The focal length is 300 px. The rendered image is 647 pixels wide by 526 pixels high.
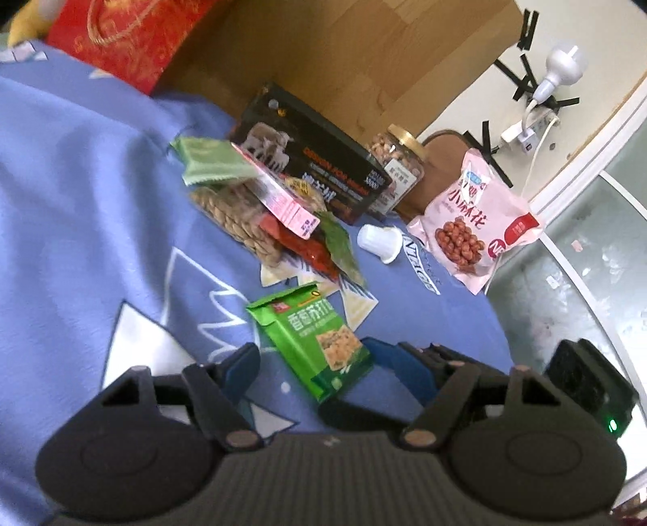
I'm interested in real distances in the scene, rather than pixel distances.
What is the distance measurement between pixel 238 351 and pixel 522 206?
0.62 m

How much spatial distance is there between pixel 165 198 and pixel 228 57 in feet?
1.09

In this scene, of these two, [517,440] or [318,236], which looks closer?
[517,440]

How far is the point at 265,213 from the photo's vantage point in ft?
0.80

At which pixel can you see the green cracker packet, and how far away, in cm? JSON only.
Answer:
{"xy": [313, 340], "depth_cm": 17.6}

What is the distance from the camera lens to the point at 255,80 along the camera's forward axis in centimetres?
39.3

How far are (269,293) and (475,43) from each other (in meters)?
0.56

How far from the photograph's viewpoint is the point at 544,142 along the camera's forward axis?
56.2 centimetres

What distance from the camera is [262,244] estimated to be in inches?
8.67

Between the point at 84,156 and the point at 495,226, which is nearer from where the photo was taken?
the point at 84,156

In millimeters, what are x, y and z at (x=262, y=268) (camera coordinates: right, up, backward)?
(-49, 7, -213)

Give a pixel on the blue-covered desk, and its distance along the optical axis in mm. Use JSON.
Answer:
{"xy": [81, 194], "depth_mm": 132}

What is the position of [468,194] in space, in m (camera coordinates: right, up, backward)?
(0.273, 0.167, -0.540)

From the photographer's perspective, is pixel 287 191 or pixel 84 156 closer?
pixel 84 156

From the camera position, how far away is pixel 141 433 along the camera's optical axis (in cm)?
5.3

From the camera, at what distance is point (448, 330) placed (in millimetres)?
381

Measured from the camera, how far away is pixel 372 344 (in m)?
0.21

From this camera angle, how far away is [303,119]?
11.86 inches

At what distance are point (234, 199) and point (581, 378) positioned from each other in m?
0.29
